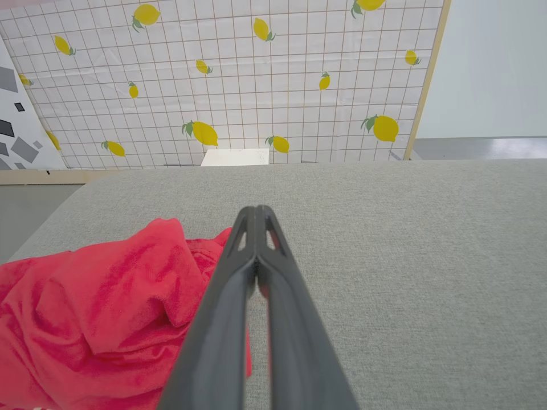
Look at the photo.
The spot at x=23, y=201 appears at a camera distance of 997 mm.
The spot at x=41, y=26 appears at a camera distance of 699 mm.
The spot at x=456, y=308 appears at a camera distance of 241 mm.
The spot at x=105, y=27 appears at a camera distance of 713 mm.
The spot at x=163, y=214 appears at a camera distance of 343 mm.
